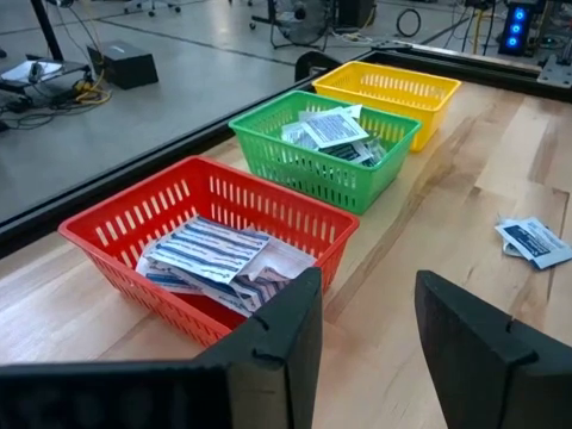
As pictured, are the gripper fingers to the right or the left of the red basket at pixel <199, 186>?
right
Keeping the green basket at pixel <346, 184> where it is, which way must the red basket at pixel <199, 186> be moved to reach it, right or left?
right
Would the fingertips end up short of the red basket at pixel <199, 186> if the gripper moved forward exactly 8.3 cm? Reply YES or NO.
YES
